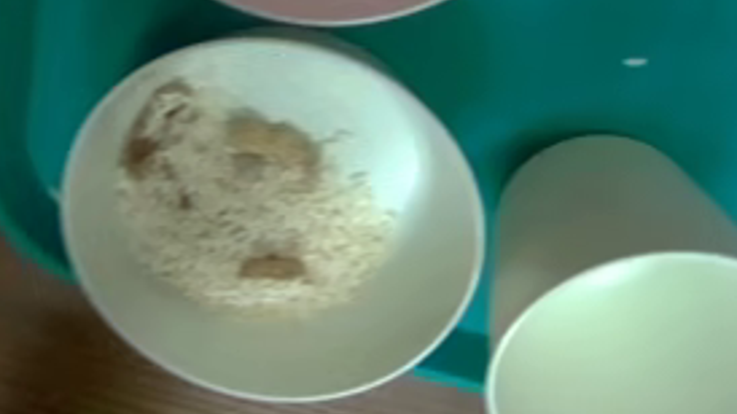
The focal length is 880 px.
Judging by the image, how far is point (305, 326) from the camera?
290 mm

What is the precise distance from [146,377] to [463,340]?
0.405 feet

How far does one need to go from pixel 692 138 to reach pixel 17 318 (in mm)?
244

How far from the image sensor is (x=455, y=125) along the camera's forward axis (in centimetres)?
27.8

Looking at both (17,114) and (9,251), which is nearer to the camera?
(17,114)

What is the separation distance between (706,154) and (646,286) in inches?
1.68

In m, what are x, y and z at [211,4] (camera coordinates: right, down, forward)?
(-0.048, -0.062, 0.261)

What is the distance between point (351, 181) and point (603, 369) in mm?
92

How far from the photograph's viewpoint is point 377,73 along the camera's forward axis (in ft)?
0.764

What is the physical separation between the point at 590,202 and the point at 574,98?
0.050m

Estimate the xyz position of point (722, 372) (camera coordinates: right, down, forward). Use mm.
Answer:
(90, 43, 248)

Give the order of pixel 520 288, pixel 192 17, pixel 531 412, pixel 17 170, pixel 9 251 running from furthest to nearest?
pixel 9 251 → pixel 17 170 → pixel 192 17 → pixel 531 412 → pixel 520 288

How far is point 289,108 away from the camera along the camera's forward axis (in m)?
0.273

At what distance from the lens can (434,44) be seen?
266 mm

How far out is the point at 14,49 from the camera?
10.31 inches

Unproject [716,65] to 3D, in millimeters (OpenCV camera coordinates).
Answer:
(96, -40, 267)

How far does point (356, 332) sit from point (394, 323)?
0.014 metres

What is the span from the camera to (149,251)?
0.907ft

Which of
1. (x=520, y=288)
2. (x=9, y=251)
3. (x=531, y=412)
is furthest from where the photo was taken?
(x=9, y=251)

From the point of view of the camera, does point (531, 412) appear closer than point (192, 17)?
Yes

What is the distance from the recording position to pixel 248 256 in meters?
0.284

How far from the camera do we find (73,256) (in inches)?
9.91

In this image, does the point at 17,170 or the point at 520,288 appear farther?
the point at 17,170
